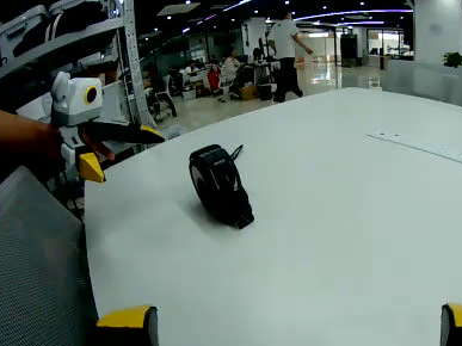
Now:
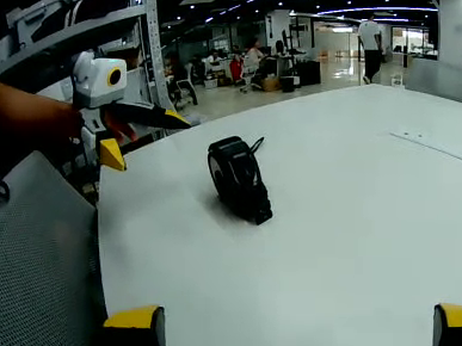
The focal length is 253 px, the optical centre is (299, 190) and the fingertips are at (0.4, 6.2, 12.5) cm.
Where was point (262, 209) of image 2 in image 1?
[244, 213]
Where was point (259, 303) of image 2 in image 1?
[247, 304]
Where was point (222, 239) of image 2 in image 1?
[207, 244]
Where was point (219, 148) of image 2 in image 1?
[199, 156]
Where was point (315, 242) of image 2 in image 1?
[298, 243]
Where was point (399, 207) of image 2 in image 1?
[380, 205]
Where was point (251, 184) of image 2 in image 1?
[231, 190]
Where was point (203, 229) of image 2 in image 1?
[187, 236]
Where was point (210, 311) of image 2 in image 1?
[200, 314]
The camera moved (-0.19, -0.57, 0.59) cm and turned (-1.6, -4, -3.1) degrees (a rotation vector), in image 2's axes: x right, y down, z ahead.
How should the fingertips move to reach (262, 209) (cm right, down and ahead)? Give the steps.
Same point in image 1: (244, 213)
Lens distortion: small
Without the rotation = (244, 213) rotated by (1.6, 4, 3.1) degrees = (261, 203)
Parallax in y = 203 − 209 = -6 px, too small to triangulate
Depth by eye ≈ 29.5 cm
Right of the camera = (x − centre x) × depth / focal length = (262 − 299) × 29.5 / 253 = -4.3 cm
Down from the camera = (y − centre y) × depth / focal length = (209 − 190) × 29.5 / 253 = 2.2 cm
From the fingertips = (right, down, depth) − fingertips = (-4.3, 2.2, 29.5) − (0.4, 6.2, 12.5) = (-4.7, -4.0, 17.0) cm
Would closing now pinch that exact spot? no
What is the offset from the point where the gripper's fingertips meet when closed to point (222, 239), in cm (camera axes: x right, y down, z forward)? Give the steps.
Same point in image 1: (207, 244)
Lens distortion: small
Without the rotation = (207, 244) rotated by (1.6, 4, 3.1) degrees = (224, 231)
Parallax in y = 231 − 239 = -8 px, too small to triangulate
Depth by eye ≈ 27.3 cm
Right of the camera ≈ -8.7 cm
Down from the camera ≈ 5.6 cm
From the fingertips = (right, down, depth) − fingertips = (-8.7, 5.6, 27.3) − (0.4, 6.2, 12.5) = (-9.1, -0.6, 14.8) cm
Would closing now pinch that exact spot? no
